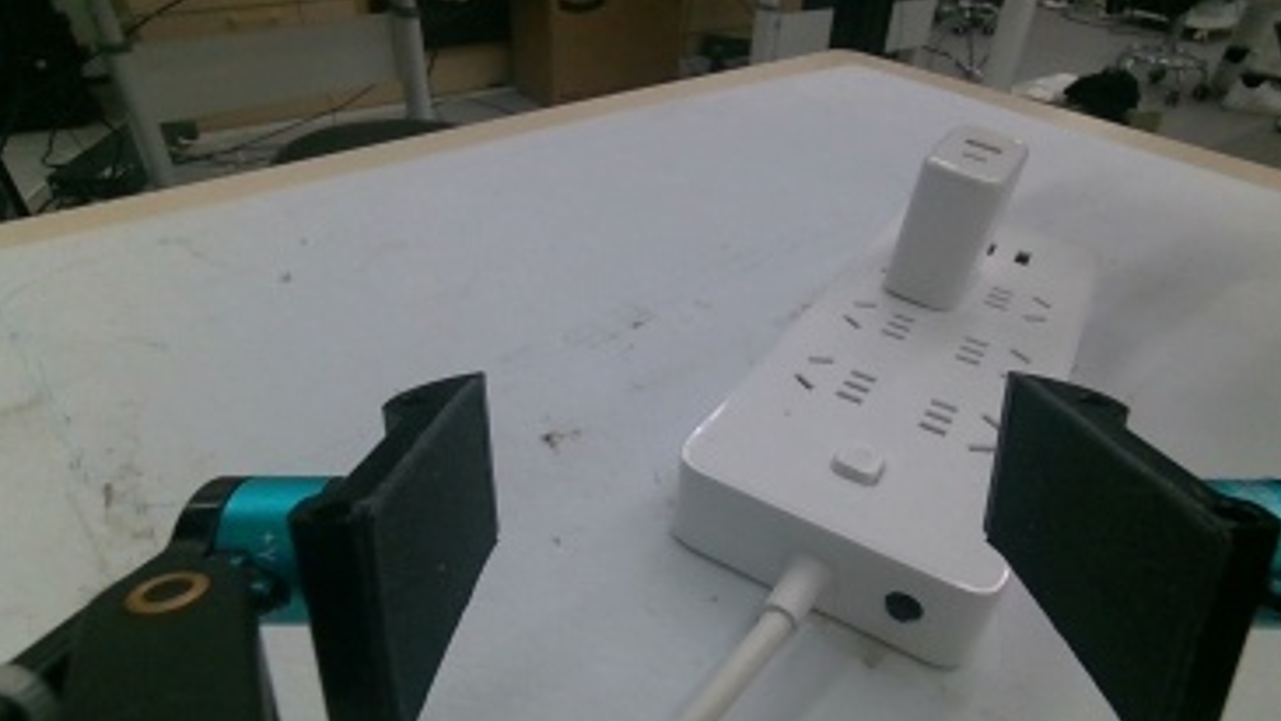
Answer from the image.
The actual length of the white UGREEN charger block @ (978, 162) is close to 6.4 cm.
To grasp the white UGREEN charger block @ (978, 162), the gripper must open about 2.9 cm.
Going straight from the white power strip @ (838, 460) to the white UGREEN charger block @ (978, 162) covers 12.0 cm.
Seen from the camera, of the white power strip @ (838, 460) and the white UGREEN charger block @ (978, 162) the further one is the white UGREEN charger block.
